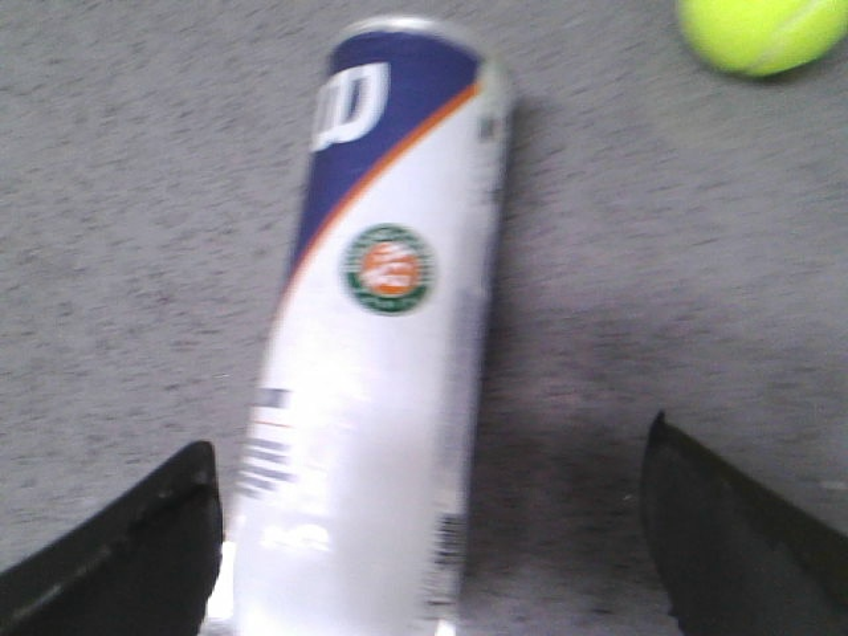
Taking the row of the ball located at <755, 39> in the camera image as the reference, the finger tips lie below it.
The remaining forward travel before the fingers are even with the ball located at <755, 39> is 0.187 m.
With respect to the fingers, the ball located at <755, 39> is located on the right.
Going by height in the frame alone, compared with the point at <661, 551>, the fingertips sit higher.
